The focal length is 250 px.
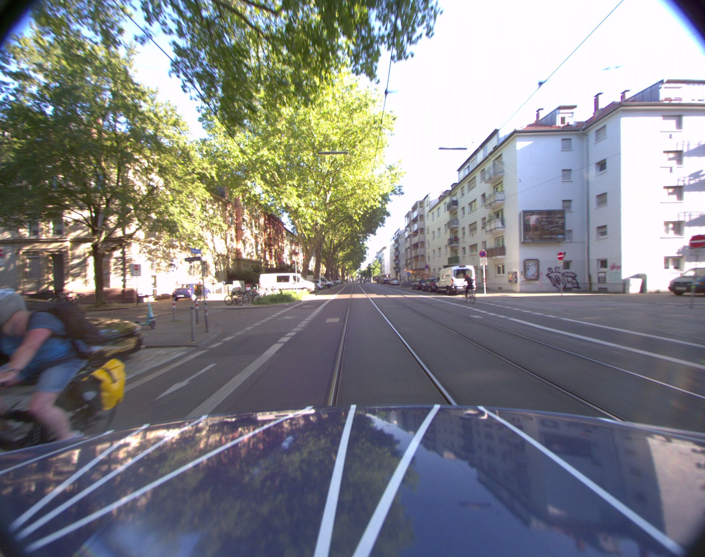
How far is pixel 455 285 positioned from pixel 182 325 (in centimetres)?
1904

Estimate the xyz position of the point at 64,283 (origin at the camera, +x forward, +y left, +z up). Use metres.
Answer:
(20.16, 23.61, -0.20)

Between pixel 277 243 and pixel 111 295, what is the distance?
37592 millimetres

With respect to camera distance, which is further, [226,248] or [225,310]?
[226,248]

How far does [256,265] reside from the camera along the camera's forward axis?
4198 centimetres

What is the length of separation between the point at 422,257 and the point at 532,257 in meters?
31.7

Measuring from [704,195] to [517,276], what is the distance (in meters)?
14.1

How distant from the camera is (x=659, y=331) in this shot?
7.34m

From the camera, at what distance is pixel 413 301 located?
55.6 ft

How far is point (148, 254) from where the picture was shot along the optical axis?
2078cm

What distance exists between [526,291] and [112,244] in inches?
1360

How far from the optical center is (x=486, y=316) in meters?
10.4

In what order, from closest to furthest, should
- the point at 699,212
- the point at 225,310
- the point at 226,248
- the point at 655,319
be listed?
the point at 655,319 < the point at 225,310 < the point at 699,212 < the point at 226,248

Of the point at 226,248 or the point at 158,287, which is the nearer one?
the point at 158,287

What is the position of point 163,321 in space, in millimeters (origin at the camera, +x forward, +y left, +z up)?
(11425, 8793, -1863)

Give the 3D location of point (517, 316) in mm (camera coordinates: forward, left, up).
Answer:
(10298, -6807, -1462)

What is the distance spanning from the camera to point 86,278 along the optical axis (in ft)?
63.3

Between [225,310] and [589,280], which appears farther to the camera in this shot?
[589,280]

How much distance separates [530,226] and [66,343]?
1065 inches

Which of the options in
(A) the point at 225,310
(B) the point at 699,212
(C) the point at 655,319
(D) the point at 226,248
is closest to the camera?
(C) the point at 655,319

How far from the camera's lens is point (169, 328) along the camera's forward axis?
9776 millimetres

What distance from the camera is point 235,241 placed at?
35970 mm

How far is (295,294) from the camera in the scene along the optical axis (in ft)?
65.9
